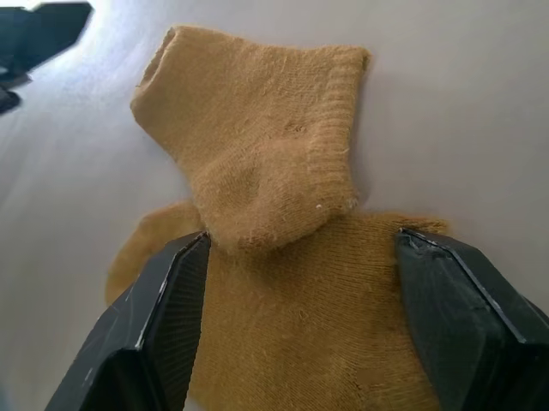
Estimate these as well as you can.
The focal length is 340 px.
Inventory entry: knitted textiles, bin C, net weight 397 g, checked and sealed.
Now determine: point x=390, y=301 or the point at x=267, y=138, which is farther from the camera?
point at x=267, y=138
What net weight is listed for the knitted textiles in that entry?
397 g
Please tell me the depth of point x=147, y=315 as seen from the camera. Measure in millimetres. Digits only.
62
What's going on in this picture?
Black gripper fingers are positioned on either side of a mustard-brown knitted fabric item lying on a smooth grey surface.
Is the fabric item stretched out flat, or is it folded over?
Folded over
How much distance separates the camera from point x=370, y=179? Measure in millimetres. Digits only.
115
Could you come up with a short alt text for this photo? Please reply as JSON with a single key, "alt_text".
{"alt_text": "A mustard-brown knitted item on a pale grey surface, with dark gripper fingers in the foreground"}
